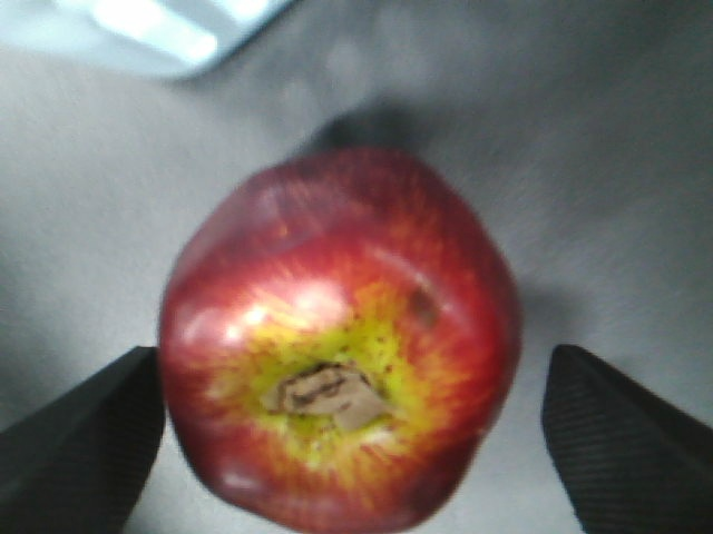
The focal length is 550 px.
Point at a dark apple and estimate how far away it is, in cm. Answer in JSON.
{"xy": [340, 347], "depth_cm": 8.1}
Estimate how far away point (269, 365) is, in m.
0.081
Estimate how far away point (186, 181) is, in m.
0.164
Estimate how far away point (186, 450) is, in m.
0.091
